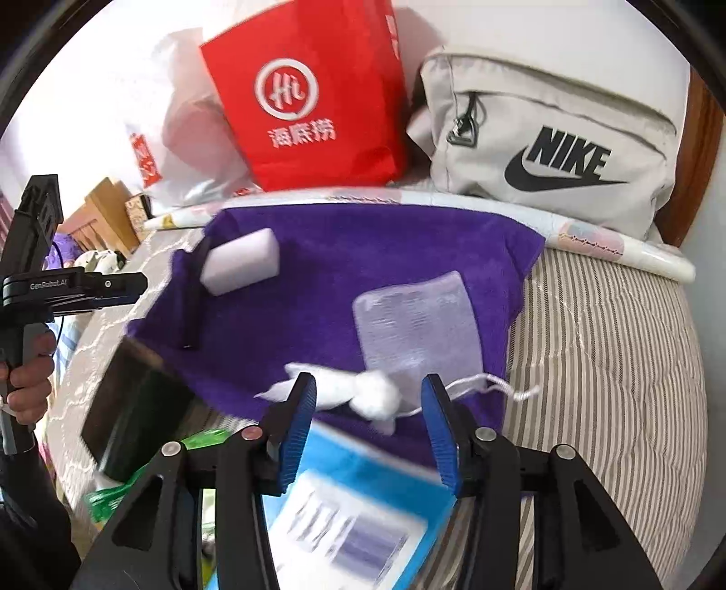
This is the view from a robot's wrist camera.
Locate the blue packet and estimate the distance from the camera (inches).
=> x=354, y=508, 4 inches
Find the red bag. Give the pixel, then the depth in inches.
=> x=309, y=100, 10 inches
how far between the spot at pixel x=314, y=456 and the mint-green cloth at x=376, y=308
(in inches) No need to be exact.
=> This photo doesn't show any mint-green cloth.
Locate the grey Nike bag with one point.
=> x=554, y=150
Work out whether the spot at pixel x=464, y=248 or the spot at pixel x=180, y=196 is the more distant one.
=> the spot at pixel x=180, y=196
